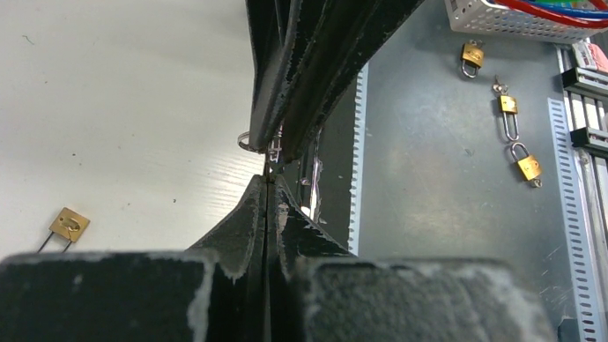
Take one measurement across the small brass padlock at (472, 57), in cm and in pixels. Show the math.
Real span ≈ 6.4 cm
Edge pixels: (472, 40), (472, 78)
Span in the image = 78 − 40 = 38 px
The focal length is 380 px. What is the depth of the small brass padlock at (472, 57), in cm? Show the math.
Distance from the camera = focal length × real span / span in the image = 380 × 6.4 / 38 = 64.0 cm
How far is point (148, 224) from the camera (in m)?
0.422
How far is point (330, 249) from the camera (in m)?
0.076
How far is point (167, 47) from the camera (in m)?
0.495
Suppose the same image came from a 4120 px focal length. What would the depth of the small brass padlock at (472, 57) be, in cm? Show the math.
Distance from the camera = focal length × real span / span in the image = 4120 × 6.4 / 38 = 693.9 cm
